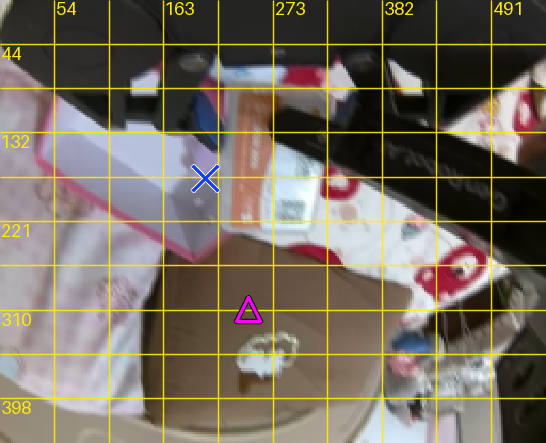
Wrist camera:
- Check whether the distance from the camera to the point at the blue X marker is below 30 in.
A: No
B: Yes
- B
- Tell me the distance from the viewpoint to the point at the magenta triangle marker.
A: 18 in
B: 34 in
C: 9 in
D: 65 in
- A
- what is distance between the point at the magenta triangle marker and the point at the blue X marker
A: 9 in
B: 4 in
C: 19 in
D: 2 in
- A
